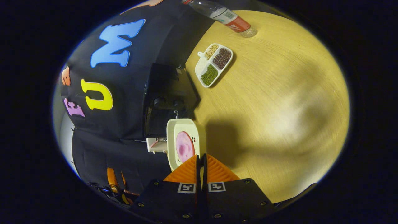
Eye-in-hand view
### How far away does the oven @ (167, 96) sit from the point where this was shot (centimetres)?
The depth is 28.5 centimetres.

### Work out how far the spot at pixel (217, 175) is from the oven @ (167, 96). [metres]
Approximately 0.267 metres.

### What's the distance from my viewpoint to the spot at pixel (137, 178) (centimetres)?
Close to 85.6 centimetres.

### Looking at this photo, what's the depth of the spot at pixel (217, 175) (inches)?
Depth: 3.3 inches.

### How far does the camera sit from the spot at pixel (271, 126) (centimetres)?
The camera is 14.5 centimetres from the spot at pixel (271, 126).

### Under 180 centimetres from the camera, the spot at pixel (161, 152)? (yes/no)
Yes

